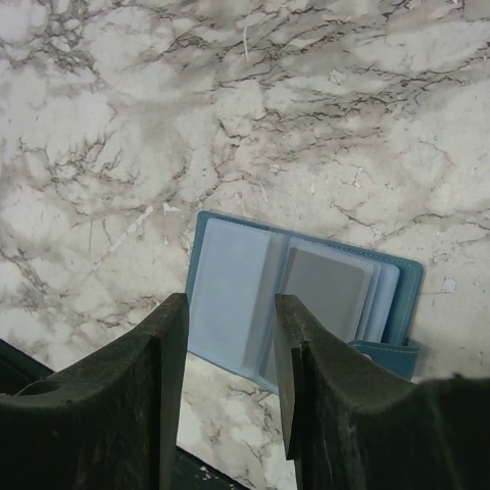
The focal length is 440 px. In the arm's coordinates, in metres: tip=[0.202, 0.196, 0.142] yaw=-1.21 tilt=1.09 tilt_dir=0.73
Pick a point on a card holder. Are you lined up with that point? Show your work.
Card holder: at (247, 252)
Going straight down, the gripper lands at: (357, 296)
Offset right in the image: about -0.076 m
Offset up in the image: about 0.029 m
Image right, in the arm's axes = (cos(yaw), sin(yaw)) = (cos(-1.21), sin(-1.21)) = (0.353, -0.936)
Image up, in the arm's axes = (-sin(yaw), cos(yaw)) = (0.936, 0.353)
Move = offset right * image right + offset up * image up = -0.076 * (0.353, -0.936) + 0.029 * (0.936, 0.353) = (0.000, 0.081) m
Target = tip + move = (0.202, 0.196) + (0.000, 0.081) = (0.202, 0.277) m
Distance to move = sqrt(0.000^2 + 0.081^2) = 0.081 m
Lined up (within 0.02 m)? 0.081 >= 0.02, so no
